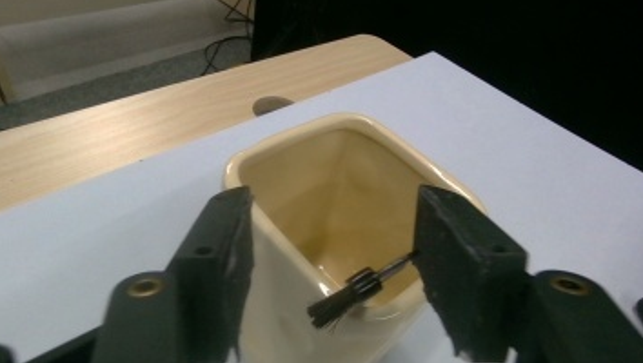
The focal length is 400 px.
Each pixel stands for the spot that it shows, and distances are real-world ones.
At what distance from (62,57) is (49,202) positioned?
1495mm

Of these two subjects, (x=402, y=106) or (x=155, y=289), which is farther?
(x=402, y=106)

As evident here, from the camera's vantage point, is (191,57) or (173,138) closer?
(173,138)

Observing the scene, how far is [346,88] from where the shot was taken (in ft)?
1.343

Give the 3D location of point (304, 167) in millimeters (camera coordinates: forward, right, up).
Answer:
(180, -8, 6)

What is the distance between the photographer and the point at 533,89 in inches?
36.20

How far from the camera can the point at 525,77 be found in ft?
3.029

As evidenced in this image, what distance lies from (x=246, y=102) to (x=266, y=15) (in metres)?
1.018

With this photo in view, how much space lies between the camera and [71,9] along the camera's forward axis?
3.875ft

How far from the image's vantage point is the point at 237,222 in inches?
3.36

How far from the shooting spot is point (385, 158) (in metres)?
0.178

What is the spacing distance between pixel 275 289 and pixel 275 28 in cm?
134.2

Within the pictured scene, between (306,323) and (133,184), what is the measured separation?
183 mm

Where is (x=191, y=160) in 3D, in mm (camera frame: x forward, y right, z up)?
(284, -96, 15)

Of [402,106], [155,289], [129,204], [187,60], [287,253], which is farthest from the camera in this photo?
[187,60]

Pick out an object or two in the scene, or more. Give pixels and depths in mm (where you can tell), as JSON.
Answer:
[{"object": "cup", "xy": [338, 247], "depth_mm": 232}, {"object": "small brush", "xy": [356, 291]}]

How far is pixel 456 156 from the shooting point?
368 millimetres

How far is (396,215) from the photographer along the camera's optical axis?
188mm
